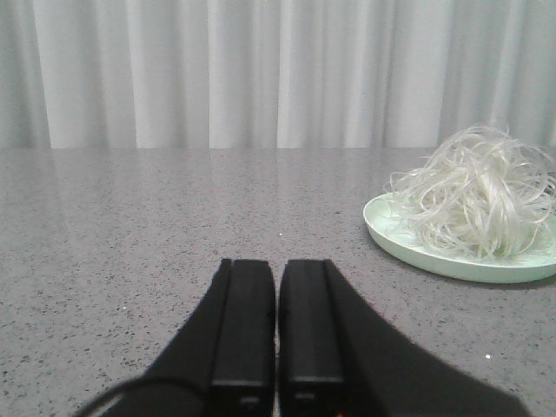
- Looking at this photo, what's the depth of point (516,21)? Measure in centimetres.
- about 74.6 centimetres
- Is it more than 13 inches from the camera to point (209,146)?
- yes
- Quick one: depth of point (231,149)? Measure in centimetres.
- about 78.5 centimetres
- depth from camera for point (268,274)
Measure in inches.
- about 4.2 inches
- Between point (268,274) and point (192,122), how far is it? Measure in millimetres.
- about 719 millimetres
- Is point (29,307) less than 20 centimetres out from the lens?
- no
